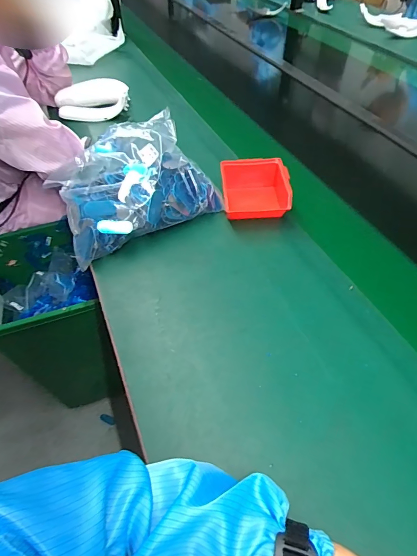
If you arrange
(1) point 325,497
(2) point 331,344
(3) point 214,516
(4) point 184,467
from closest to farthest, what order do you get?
(3) point 214,516 → (4) point 184,467 → (1) point 325,497 → (2) point 331,344

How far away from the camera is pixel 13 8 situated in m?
0.740

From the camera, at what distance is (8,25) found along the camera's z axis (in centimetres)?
71.6

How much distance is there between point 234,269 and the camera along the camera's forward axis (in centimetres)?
58.3

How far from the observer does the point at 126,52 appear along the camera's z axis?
125.4 centimetres

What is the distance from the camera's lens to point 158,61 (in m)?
1.251

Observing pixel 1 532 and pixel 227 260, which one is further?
pixel 227 260

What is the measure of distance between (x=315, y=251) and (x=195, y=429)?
0.356m

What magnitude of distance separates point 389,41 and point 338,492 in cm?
175.4

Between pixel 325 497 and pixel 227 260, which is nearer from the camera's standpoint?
pixel 325 497

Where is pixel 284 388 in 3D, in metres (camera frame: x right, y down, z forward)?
(0.099, 0.145, 0.449)

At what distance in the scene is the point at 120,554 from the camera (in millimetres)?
282

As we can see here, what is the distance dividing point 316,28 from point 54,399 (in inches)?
84.57

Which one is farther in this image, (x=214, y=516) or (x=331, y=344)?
(x=331, y=344)

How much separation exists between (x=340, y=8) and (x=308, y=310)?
1.759 metres

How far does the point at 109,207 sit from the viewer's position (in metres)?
0.588

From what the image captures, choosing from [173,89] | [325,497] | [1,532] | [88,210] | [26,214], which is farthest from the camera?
[173,89]

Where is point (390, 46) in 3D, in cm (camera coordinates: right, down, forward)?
(76.1, -96.8, 143.1)

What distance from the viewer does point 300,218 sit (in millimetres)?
654

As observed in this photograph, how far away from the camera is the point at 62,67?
0.927m

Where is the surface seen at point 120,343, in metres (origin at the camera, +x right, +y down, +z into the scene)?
(-0.129, 0.096, 0.500)

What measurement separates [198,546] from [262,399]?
0.185m

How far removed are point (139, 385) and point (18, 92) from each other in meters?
0.636
